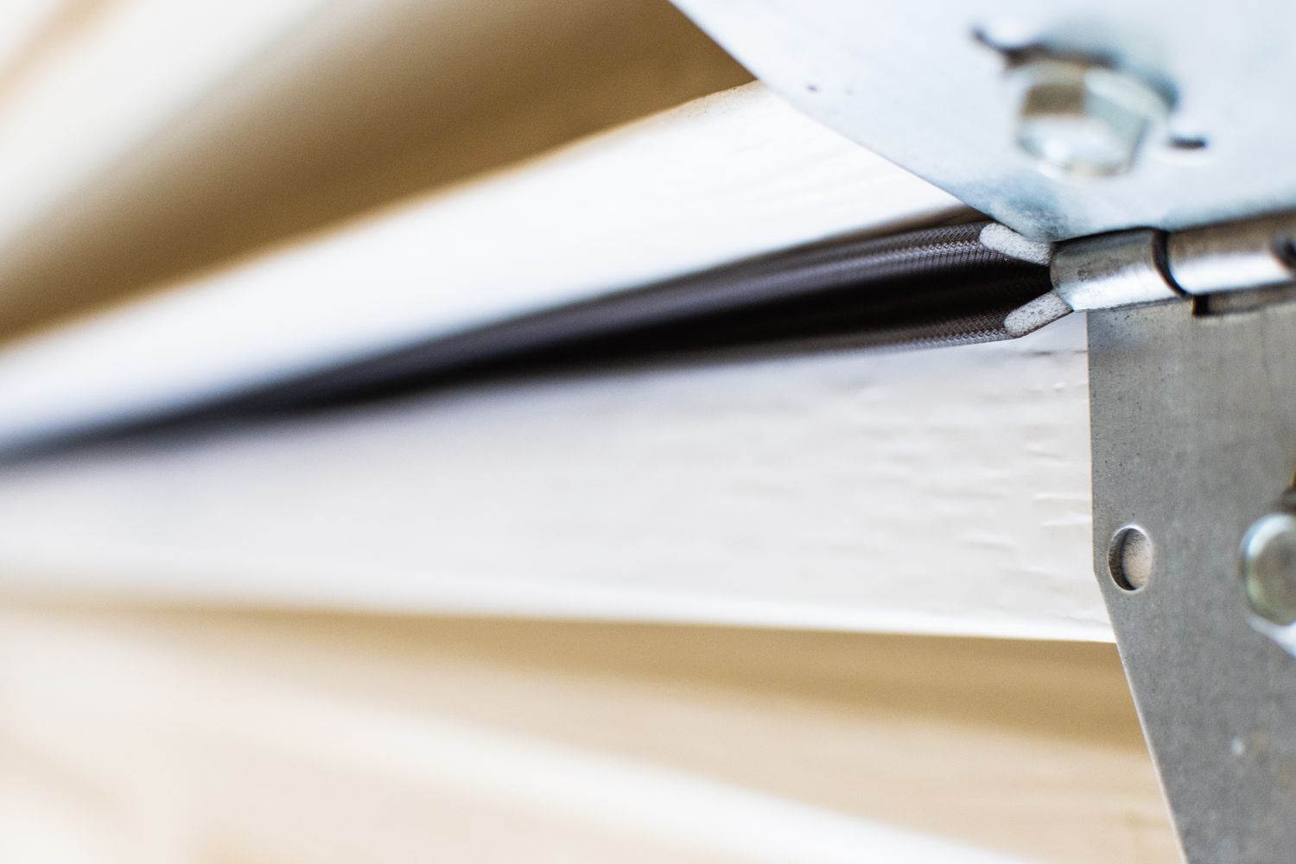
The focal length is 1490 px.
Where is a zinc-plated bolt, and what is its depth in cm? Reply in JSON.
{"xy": [1083, 116], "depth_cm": 11.2}
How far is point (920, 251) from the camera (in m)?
0.166
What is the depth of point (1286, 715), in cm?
12.6
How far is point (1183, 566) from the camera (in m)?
0.133
